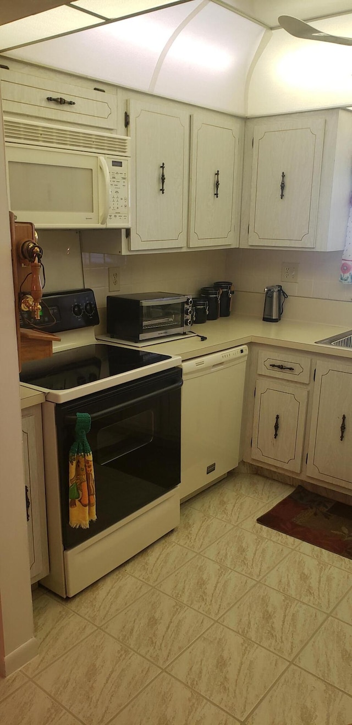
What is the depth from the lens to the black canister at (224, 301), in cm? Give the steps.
Edges: (221, 281), (228, 316)
Real size across the view ≈ 24.0 cm
Size in the image = √((228 − 221)² + (316 − 281)²) = 36 px
Focal length ≈ 560 px
Distance from the camera = focal length × real size ÷ size in the image = 560 × 24.0 ÷ 36 = 373.3 cm
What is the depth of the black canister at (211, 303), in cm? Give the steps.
Edges: (206, 287), (216, 320)
Real size across the view ≈ 21.9 cm
Size in the image = √((216 − 206)² + (320 − 287)²) = 34 px
Distance from the camera = focal length × real size ÷ size in the image = 560 × 21.9 ÷ 34 = 360.7 cm
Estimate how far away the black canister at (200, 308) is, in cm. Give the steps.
Edges: (200, 296), (200, 324)
Real size across the view ≈ 16.8 cm
Size in the image = 324 − 296 = 28 px
Distance from the camera = focal length × real size ÷ size in the image = 560 × 16.8 ÷ 28 = 336.0 cm
